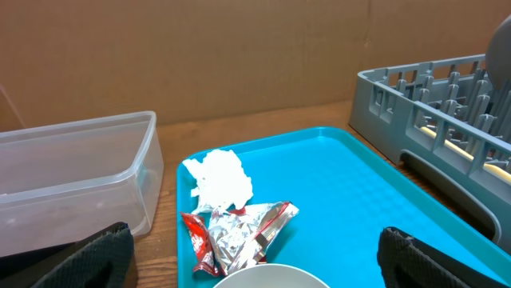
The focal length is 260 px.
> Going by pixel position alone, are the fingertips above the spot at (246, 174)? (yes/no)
No.
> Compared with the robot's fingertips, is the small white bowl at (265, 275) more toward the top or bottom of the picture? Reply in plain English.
The small white bowl at (265, 275) is closer to the bottom edge than the robot's fingertips.
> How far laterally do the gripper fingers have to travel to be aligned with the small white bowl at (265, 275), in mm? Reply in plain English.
The lateral move that lines the hand up with the small white bowl is 8 millimeters to the right.
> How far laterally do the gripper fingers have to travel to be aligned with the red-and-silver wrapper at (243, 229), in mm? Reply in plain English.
The lateral move that lines the hand up with the red-and-silver wrapper at (243, 229) is 13 millimeters to the left.
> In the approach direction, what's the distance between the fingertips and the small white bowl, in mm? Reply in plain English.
The approach depth from the fingertips to the small white bowl is about 75 millimeters.
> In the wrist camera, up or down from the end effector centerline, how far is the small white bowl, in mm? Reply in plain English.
Viewed through the wrist-mounted camera, the small white bowl is displaced vertically from the gripper's boresight by 121 millimeters down.
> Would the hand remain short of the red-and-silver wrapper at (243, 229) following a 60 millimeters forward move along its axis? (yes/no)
Yes.
